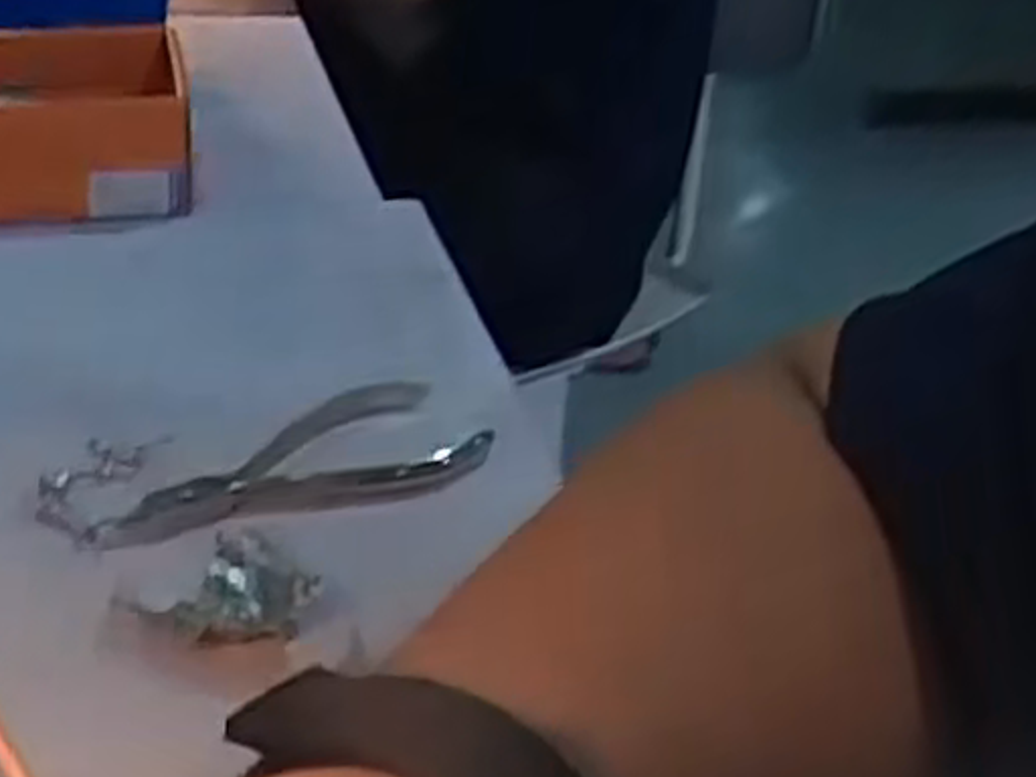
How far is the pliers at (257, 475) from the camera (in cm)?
46.6
